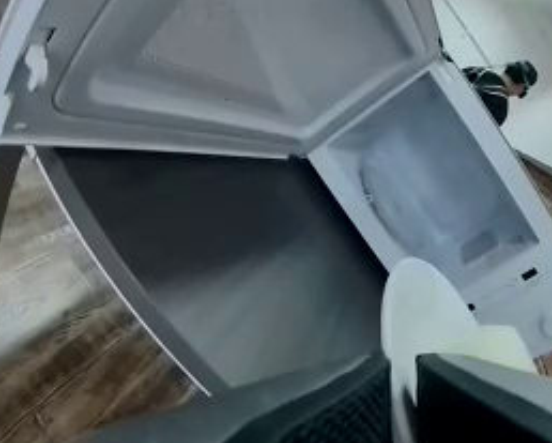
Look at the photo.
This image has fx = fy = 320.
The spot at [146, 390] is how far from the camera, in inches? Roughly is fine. Roughly 35 inches.
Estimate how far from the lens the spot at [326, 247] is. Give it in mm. Roughly 403 millimetres.
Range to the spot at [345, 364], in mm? Roughly 98 millimetres.
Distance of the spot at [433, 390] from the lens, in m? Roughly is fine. Roughly 0.09 metres.
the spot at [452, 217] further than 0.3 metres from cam Yes.
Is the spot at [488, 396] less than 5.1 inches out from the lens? Yes.
